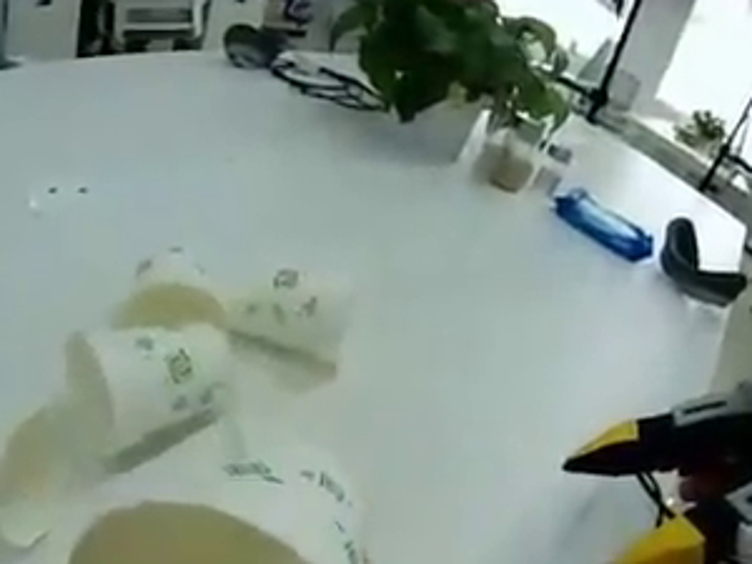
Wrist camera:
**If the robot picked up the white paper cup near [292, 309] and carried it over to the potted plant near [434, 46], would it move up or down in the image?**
up

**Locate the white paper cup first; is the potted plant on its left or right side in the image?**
right

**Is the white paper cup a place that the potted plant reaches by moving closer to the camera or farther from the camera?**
closer

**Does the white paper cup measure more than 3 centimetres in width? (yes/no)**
Yes

